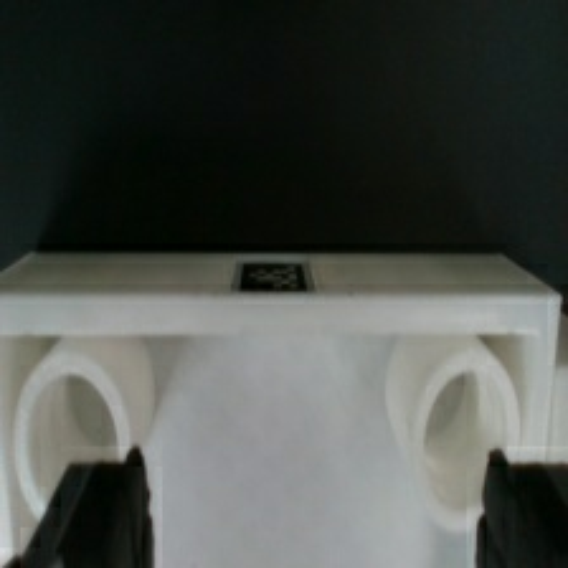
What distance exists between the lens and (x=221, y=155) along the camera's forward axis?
0.14m

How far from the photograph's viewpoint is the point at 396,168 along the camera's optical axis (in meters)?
0.14

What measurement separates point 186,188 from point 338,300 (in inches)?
2.26

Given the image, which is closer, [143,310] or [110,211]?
[143,310]

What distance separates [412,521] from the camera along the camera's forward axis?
155mm

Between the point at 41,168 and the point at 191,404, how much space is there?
66mm

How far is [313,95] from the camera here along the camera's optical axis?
134mm

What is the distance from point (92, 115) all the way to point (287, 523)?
106mm

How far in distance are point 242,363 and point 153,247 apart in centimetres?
3.8

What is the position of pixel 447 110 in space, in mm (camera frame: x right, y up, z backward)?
(54, 32, -137)

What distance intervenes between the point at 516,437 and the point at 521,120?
61 millimetres

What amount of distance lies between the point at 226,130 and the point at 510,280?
9.6cm

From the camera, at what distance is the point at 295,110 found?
0.439ft

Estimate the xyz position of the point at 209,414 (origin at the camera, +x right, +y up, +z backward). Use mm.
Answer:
(-29, -28, -145)

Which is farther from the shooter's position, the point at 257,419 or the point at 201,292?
the point at 257,419

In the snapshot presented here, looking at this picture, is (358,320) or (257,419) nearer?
(358,320)

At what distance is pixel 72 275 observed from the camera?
0.402 feet

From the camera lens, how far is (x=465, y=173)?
0.14 meters

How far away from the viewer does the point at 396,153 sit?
13.8cm

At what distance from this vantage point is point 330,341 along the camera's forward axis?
0.471 feet

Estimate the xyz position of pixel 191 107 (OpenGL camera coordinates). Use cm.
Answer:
(-3.2, 3.2, -13.2)
